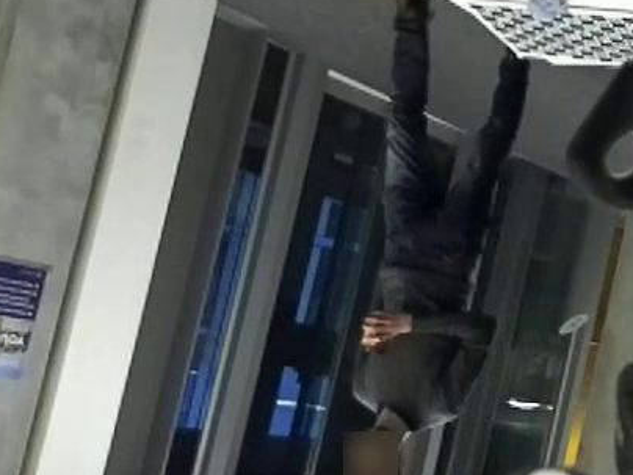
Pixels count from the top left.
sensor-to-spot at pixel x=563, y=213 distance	23 feet.
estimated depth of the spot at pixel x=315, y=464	20 feet.
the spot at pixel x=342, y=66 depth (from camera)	17 feet.
